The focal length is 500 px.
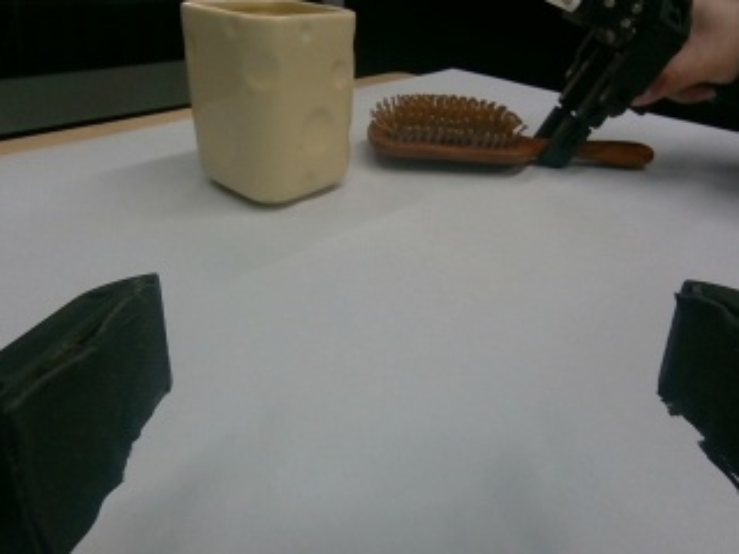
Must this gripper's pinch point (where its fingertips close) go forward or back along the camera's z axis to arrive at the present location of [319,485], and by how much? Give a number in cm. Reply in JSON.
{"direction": "forward", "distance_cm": 4.8}

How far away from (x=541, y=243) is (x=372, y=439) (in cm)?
18.4

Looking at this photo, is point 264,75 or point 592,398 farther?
point 264,75

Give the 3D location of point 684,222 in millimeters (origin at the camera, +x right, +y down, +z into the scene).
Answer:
(218, -38, 346)

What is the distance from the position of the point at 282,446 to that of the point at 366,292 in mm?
99

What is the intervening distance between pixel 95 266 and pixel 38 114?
5.140 ft

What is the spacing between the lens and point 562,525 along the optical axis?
0.156 m

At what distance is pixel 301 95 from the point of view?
29.0 centimetres

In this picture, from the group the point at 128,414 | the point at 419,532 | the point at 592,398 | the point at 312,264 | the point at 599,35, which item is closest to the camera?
the point at 128,414

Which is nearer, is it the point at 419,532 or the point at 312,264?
the point at 419,532

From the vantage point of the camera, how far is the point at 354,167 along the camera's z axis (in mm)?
391

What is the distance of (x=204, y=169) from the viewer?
338 millimetres

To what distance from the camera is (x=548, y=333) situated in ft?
0.773

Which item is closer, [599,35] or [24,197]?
[24,197]

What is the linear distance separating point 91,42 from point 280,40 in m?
1.581

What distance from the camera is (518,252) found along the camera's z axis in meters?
0.297

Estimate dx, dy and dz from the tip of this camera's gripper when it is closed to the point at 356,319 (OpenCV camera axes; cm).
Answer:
(-1.5, 1.2, 12.1)

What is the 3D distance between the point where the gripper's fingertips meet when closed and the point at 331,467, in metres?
0.081

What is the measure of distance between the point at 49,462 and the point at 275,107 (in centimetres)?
25.3

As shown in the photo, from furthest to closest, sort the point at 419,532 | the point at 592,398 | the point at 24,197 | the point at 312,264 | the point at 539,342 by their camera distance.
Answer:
the point at 24,197
the point at 312,264
the point at 539,342
the point at 592,398
the point at 419,532

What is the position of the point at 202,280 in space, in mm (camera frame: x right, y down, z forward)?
(-85, 2, 253)

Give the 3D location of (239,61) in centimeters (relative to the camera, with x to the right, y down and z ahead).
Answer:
(-7.1, -11.8, 27.2)

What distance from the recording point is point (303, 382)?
7.84 inches

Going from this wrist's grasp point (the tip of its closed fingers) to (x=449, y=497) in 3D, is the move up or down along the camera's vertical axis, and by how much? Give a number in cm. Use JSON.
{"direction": "down", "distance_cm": 6.4}

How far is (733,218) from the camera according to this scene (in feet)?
1.173

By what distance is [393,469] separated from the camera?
0.169 meters

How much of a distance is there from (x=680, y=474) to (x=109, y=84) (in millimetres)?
1816
